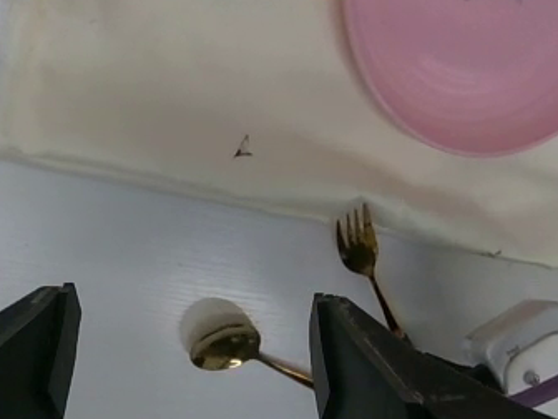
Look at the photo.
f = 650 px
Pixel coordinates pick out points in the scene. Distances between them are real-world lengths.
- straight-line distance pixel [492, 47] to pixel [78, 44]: 23 cm
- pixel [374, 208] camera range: 39 cm
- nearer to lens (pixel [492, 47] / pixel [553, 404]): pixel [553, 404]
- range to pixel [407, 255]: 42 cm
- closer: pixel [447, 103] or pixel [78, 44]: pixel [78, 44]
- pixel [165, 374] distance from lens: 38 cm
